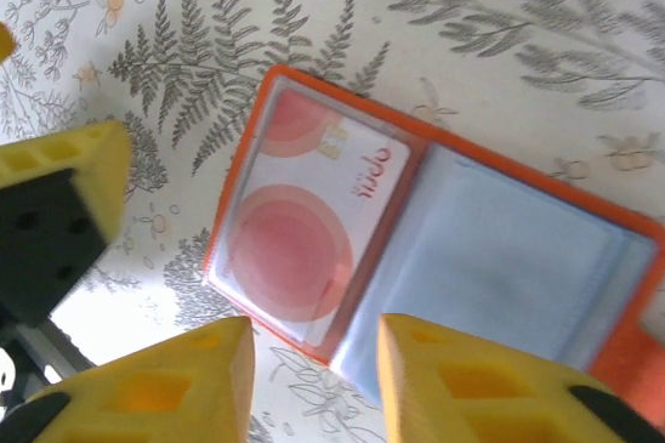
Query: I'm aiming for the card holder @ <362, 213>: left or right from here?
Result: Right
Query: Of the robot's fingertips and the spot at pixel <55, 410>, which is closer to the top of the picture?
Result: The robot's fingertips
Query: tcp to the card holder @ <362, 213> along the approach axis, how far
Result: 76 mm
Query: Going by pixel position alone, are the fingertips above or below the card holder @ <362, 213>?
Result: Below
